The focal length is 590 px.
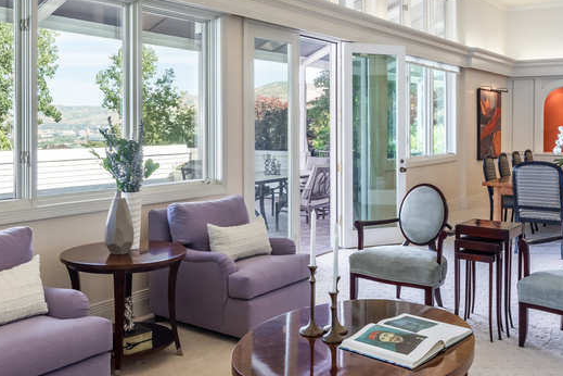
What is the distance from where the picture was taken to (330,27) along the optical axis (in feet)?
19.8

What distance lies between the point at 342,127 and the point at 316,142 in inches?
164

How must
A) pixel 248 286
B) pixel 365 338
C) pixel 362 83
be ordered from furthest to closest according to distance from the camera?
1. pixel 362 83
2. pixel 248 286
3. pixel 365 338

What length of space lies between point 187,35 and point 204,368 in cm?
263

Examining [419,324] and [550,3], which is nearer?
[419,324]

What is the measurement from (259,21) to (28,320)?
10.8 feet

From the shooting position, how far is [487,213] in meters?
9.44

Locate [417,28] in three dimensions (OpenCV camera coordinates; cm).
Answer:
(187, -219, 797)

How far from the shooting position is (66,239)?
13.1ft

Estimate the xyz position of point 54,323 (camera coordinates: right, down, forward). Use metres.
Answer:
(-1.06, 0.62, 2.88)

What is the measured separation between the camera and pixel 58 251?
394 centimetres

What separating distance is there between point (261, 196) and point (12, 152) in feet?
7.96

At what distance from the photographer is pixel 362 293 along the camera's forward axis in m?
5.10

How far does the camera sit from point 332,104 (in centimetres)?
661

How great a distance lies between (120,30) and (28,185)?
1313mm

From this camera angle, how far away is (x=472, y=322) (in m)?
4.32

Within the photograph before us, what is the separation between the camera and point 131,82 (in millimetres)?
4373

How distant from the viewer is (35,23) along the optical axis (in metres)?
3.72

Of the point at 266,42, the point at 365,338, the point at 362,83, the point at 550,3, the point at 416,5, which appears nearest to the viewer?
the point at 365,338

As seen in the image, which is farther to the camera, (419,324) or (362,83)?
(362,83)

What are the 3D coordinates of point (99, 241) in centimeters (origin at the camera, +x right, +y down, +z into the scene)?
(-126, 36, 417)

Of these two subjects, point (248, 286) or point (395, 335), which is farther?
point (248, 286)

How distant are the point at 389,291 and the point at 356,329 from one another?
2474 millimetres
